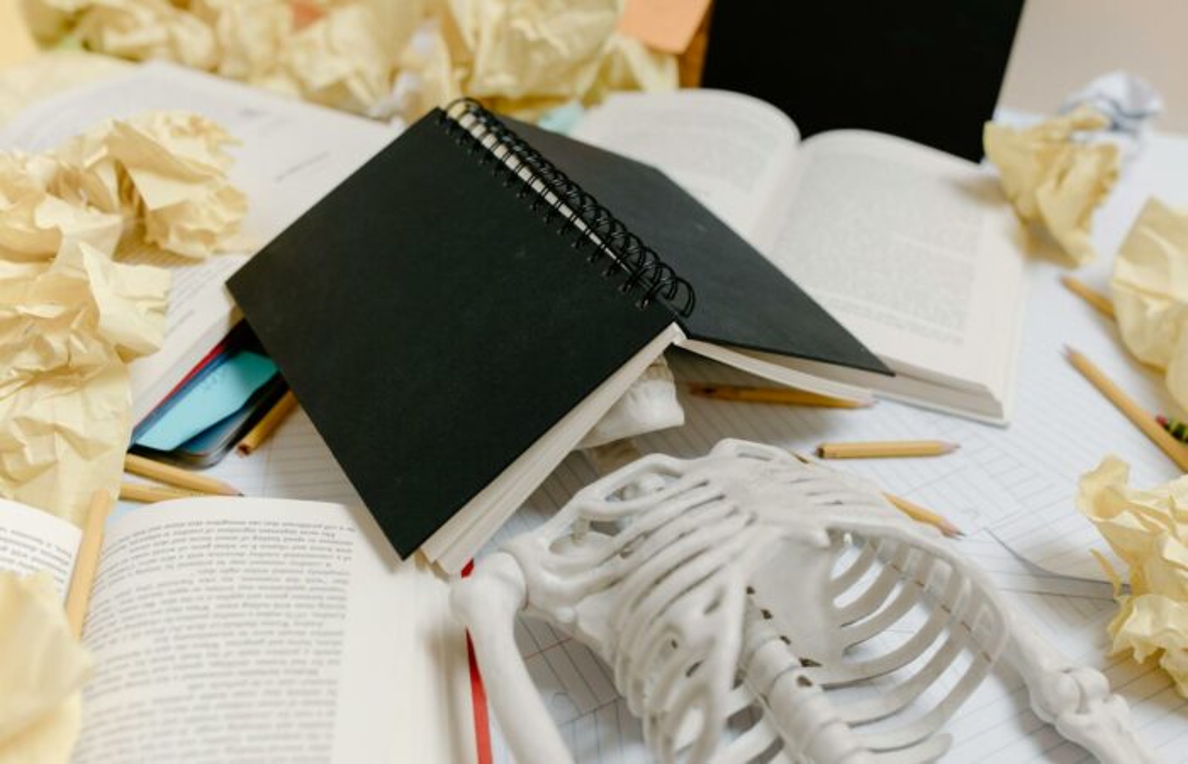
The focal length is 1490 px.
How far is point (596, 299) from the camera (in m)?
0.64
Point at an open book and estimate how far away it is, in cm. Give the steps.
Position in the image: (852, 236)
Opposite edges: (622, 94), (1015, 345)
Size in the image = sqrt((1015 - 622)**2 + (345 - 94)**2) = 466 px
Physical size ~ 26.6 cm
Distance from the camera = focal length * physical size / size in the image = 1490 * 26.6 / 466 = 85.1 cm
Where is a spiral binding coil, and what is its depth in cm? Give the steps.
Position in the image: (567, 204)
Opposite edges: (448, 106), (689, 313)
Size in the image = sqrt((689 - 448)**2 + (313 - 106)**2) = 318 px
Physical size ~ 14.5 cm
Distance from the camera = focal length * physical size / size in the image = 1490 * 14.5 / 318 = 67.9 cm
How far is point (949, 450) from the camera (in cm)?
73.2
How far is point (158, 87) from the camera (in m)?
0.89
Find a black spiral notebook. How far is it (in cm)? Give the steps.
Position in the image: (503, 314)
Opposite edges: (268, 350), (793, 284)
Size in the image = sqrt((793 - 268)**2 + (350 - 284)**2) = 529 px
Physical size ~ 23.7 cm
Distance from the camera = focal length * physical size / size in the image = 1490 * 23.7 / 529 = 66.8 cm
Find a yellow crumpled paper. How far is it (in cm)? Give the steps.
Position in the image: (1056, 175)
Opposite edges: (1031, 128), (1095, 253)
Size in the image = sqrt((1095 - 1031)**2 + (253 - 128)**2) = 140 px
Physical size ~ 8.2 cm
Distance from the camera = focal length * physical size / size in the image = 1490 * 8.2 / 140 = 87.3 cm
